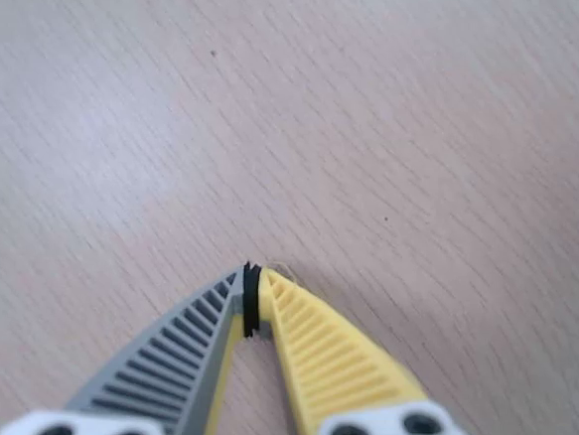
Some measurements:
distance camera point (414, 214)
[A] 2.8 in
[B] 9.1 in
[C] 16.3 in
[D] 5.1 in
D
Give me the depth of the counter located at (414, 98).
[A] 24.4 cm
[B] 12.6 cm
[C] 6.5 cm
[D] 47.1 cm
B
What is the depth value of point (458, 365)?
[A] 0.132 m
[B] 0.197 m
A
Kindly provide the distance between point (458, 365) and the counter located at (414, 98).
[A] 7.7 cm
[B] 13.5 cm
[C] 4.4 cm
A
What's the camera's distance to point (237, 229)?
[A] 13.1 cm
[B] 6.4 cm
A
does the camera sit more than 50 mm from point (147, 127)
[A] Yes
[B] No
A
